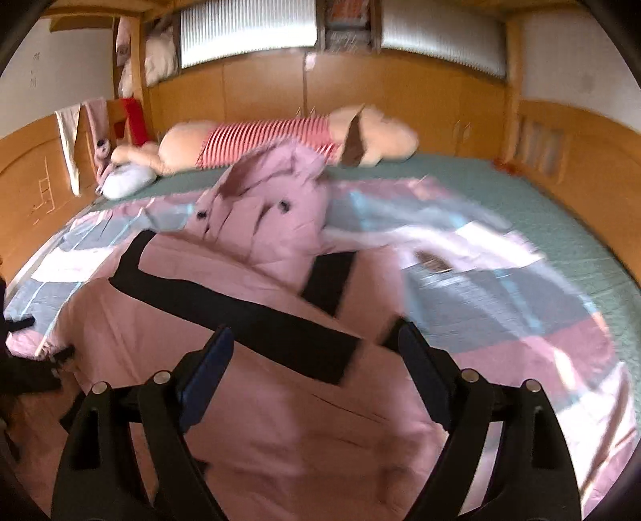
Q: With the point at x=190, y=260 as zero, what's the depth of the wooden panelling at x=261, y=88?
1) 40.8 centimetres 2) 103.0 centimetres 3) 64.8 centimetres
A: 3
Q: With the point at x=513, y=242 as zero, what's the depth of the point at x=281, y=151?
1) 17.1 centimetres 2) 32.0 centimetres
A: 1
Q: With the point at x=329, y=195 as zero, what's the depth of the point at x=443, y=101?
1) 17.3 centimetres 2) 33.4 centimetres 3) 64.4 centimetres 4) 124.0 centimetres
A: 2
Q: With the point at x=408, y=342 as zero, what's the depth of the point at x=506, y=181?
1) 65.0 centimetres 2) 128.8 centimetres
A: 1
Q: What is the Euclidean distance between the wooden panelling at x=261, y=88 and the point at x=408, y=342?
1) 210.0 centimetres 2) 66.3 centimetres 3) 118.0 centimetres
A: 3
